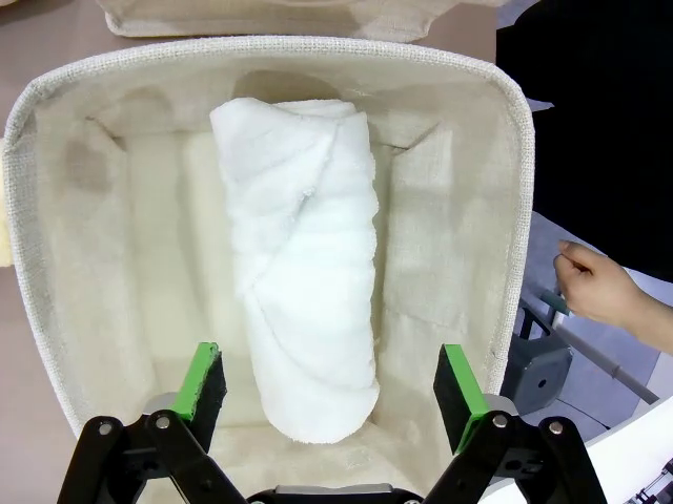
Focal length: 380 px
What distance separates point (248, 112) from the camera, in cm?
16.3 cm.
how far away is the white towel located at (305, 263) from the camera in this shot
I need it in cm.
18.8 cm.
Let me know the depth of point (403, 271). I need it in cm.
26.3 cm.
